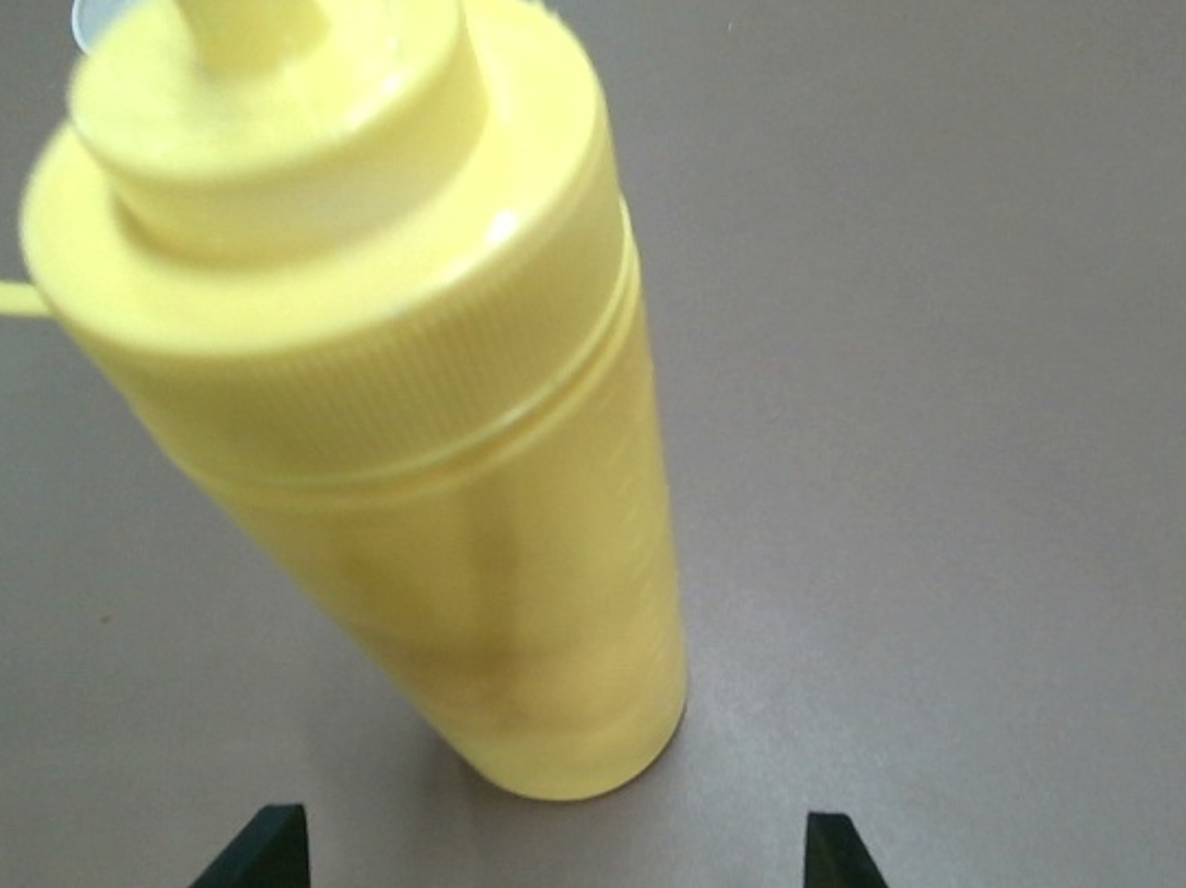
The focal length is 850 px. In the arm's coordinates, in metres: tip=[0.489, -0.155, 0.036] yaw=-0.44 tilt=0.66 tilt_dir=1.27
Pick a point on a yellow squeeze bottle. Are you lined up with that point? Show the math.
Yellow squeeze bottle: at (324, 224)
Where the gripper would land, going straight down: (595, 869)
Error right in the picture ≈ -0.001 m
Error up in the picture ≈ 0.028 m
Picture right, in the arm's axes = (cos(yaw), sin(yaw)) = (cos(-0.44), sin(-0.44)) = (0.905, -0.426)
Picture up, in the arm's axes = (-sin(yaw), cos(yaw)) = (0.426, 0.905)
Move = error right × picture right + error up × picture up = -0.001 × (0.905, -0.426) + 0.028 × (0.426, 0.905) = (0.011, 0.026) m
Goal = tip + move = (0.489, -0.155) + (0.011, 0.026) = (0.500, -0.129) m
Distance to move = √(0.011² + 0.026²) = 0.028 m
Lined up (within 0.02 m)? 0.028 ≥ 0.02, so no
